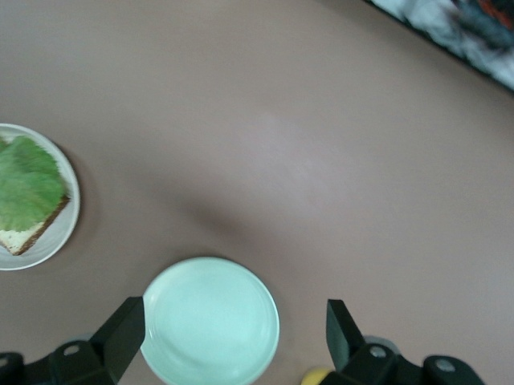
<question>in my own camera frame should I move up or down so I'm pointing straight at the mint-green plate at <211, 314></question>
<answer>down</answer>
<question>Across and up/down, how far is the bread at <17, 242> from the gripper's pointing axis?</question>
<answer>left by 0.325m, then down by 0.040m</answer>
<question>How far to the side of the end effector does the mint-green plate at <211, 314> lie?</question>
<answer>left by 0.055m</answer>
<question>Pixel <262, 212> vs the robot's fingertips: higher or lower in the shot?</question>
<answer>higher</answer>
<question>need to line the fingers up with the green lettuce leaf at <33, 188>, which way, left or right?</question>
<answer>left</answer>
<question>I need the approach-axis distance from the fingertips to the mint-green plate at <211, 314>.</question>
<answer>0.270m</answer>
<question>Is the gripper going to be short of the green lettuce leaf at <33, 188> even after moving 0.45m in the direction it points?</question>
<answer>nope</answer>
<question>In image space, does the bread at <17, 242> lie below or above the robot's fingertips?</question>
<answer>above</answer>
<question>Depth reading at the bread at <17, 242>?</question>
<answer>0.431m</answer>
